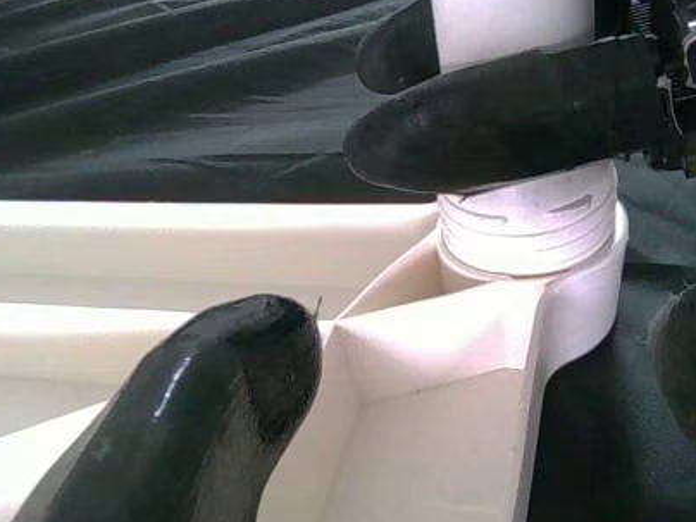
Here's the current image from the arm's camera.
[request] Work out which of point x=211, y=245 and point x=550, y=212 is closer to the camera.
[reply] Point x=550, y=212
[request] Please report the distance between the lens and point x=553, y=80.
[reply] 0.133 meters
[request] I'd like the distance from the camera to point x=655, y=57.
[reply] 0.132 meters
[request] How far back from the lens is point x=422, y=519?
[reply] 0.151 meters
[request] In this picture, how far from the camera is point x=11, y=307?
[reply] 0.206 meters
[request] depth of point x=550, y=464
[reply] 0.178 meters
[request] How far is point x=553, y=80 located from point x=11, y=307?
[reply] 0.159 meters
